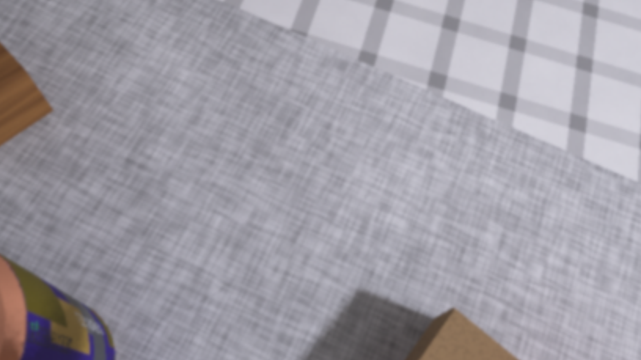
Operator: Now find how far point (434, 74) is from point (621, 217). (in millimetres) No need to be exact.
Robot: 138 mm
Operator: Is point (600, 332) set back farther from the camera than point (434, 74)?
Robot: no
Operator: what's the real distance point (181, 11) to point (585, 247)
(in millimetres) No need to be exact.
Robot: 275 mm
Operator: How far from the camera would you say point (190, 66) is (millimetres)? No need to be exact.
Robot: 348 mm
Operator: Range to point (585, 247) (millimetres)? No need to be exact.
Robot: 328 mm
